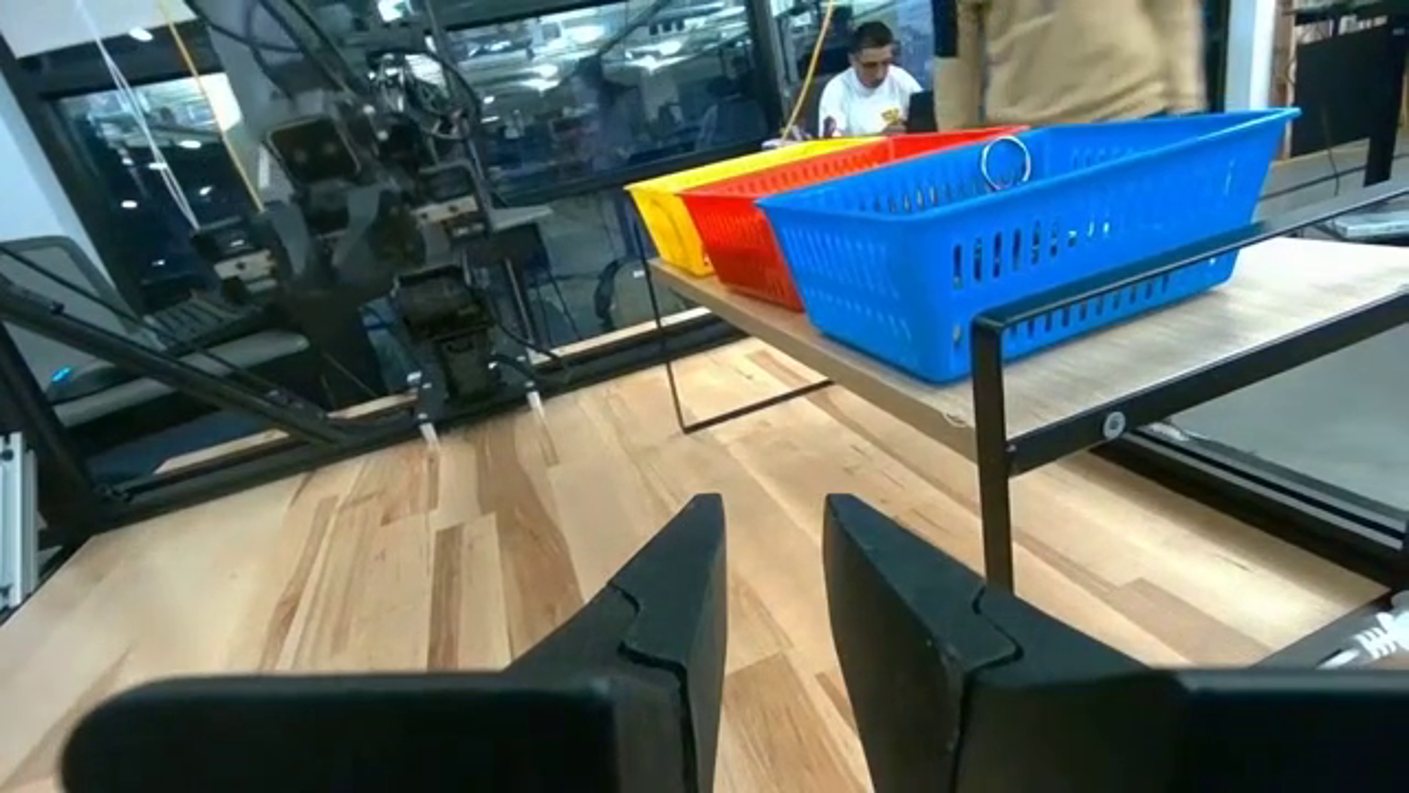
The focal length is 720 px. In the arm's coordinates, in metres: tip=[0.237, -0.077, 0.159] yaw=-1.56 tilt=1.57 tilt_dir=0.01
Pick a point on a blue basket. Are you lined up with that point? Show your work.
Blue basket: pixel (916, 245)
Going straight down, the gripper lands: below the picture
Error right in the picture ~ 0.048 m
Error up in the picture ~ 0.102 m
Picture right, in the arm's axes = (cos(yaw), sin(yaw)) = (cos(-1.56), sin(-1.56)) = (0.011, -1.000)
Picture up, in the arm's axes = (-sin(yaw), cos(yaw)) = (1.000, 0.011)
Move = error right * picture right + error up * picture up = 0.048 * (0.011, -1.000) + 0.102 * (1.000, 0.011) = (0.103, -0.047) m
Target = tip + move = (0.237, -0.077) + (0.103, -0.047) = (0.340, -0.124) m
Length of the move = sqrt(0.103**2 + (-0.047)**2) = 0.113 m
Lined up (within 0.02 m)? 0.113 >= 0.02, so no
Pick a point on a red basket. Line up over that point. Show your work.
Red basket: pixel (736, 232)
Going straight down, the gripper lands: below the picture
Error right in the picture ~ -0.001 m
Error up in the picture ~ 0.263 m
Picture right, in the arm's axes = (cos(yaw), sin(yaw)) = (cos(-1.56), sin(-1.56)) = (0.011, -1.000)
Picture up, in the arm's axes = (-sin(yaw), cos(yaw)) = (1.000, 0.011)
Move = error right * picture right + error up * picture up = -0.001 * (0.011, -1.000) + 0.263 * (1.000, 0.011) = (0.263, 0.004) m
Target = tip + move = (0.237, -0.077) + (0.263, 0.004) = (0.500, -0.073) m
Length of the move = sqrt(0.263**2 + 0.004**2) = 0.263 m
Lined up to begin with (within 0.02 m)? 0.263 >= 0.02, so no
